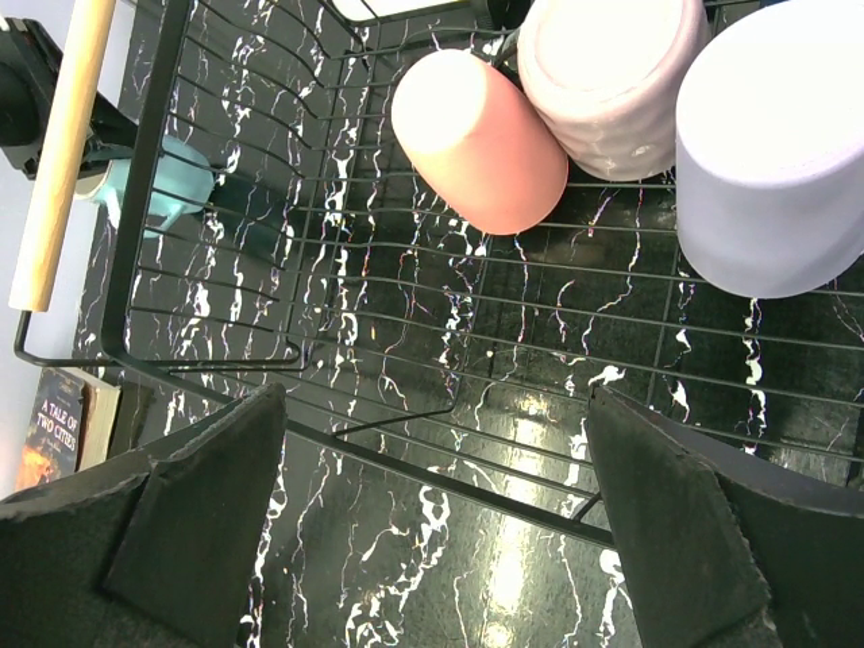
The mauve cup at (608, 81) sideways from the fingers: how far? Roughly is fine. Right 78 millimetres
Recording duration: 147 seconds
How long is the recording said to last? 147 seconds
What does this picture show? A wire rack holding pink and pale lavender cups sits on a black marbled surface, with dark gripper fingers in the foreground and a book and a light teal cup off to the left.
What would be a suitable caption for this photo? Gripper fingers reaching over a wire rack of pastel cups.
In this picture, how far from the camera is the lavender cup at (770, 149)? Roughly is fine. About 160 millimetres
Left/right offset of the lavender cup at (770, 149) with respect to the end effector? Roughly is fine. Right 104 millimetres
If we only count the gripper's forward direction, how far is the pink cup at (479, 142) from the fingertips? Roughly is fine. About 148 millimetres
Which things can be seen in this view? Cups, a wire rack, a book, gripper fingers, a marbled surface
